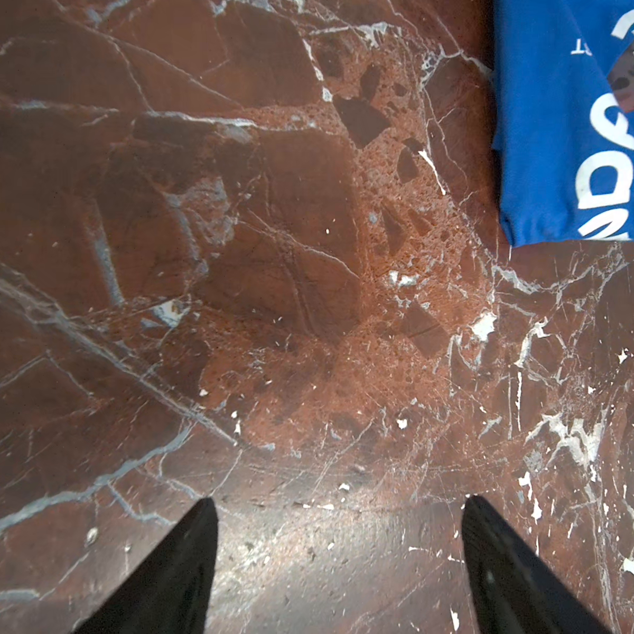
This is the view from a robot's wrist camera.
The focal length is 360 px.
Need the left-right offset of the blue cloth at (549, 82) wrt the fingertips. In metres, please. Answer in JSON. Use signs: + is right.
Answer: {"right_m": 0.122}
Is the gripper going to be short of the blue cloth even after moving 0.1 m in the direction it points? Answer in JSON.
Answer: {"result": true}
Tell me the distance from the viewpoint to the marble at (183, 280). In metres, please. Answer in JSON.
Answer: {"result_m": 0.143}
